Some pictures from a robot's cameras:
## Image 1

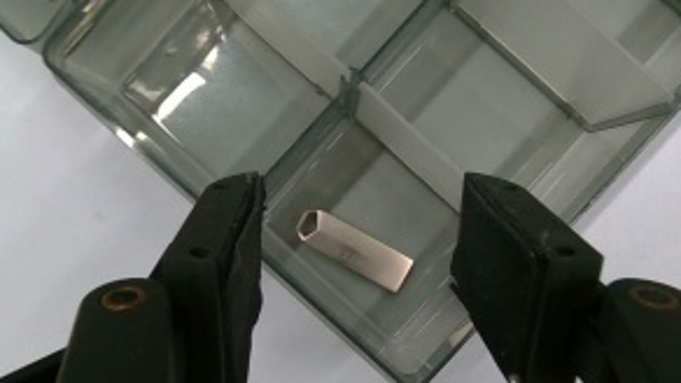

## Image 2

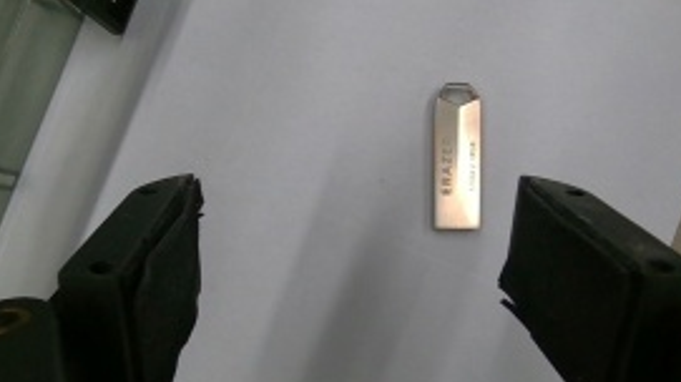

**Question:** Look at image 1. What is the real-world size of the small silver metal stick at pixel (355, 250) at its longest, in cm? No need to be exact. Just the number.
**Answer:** 4

